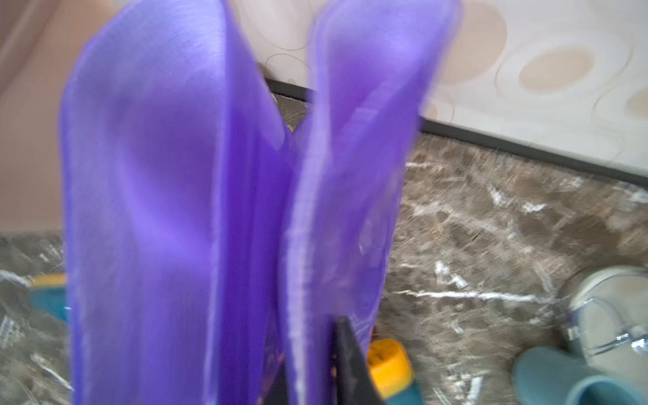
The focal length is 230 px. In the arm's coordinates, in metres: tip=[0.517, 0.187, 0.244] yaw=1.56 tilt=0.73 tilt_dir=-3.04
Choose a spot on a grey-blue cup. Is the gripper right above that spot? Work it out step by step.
Grey-blue cup: pixel (554, 378)
Going straight down, the gripper lands at: (324, 330)
Error right in the image: about 0.216 m
Error up in the image: about -0.075 m
Image right, in the arm's axes = (cos(yaw), sin(yaw)) = (cos(1.56), sin(1.56)) = (0.011, 1.000)
Image up, in the arm's axes = (-sin(yaw), cos(yaw)) = (-1.000, 0.011)
Move = error right * image right + error up * image up = 0.216 * (0.011, 1.000) + (-0.075) * (-1.000, 0.011) = (0.077, 0.215) m
Goal = tip + move = (0.517, 0.187) + (0.077, 0.215) = (0.594, 0.402) m
Length of the move = sqrt(0.077^2 + 0.215^2) = 0.228 m
Lined up (within 0.02 m)? 0.228 >= 0.02, so no
